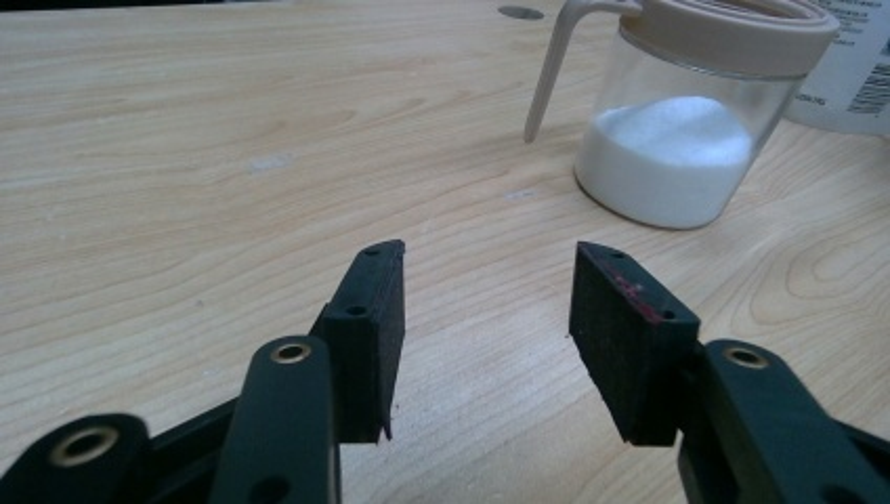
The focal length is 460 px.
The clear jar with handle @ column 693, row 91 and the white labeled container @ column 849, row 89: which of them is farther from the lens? The white labeled container
